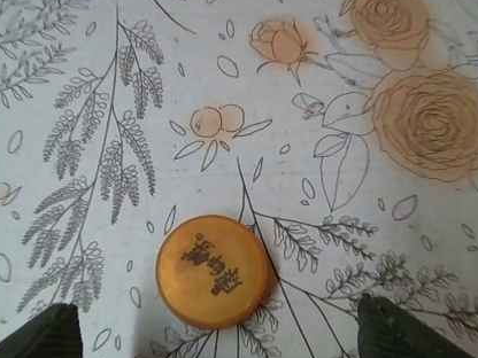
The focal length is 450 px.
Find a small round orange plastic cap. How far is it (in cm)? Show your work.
Pixel: (211, 259)
Opposite edges: (156, 272), (268, 272)
Size in the image = 268 - 156 = 112 px
Actual size ~ 2.9 cm
Distance from the camera = focal length * actual size / size in the image = 450 * 2.9 / 112 = 11.7 cm
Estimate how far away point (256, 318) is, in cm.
12.2
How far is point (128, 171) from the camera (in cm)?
13.7
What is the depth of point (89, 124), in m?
0.143
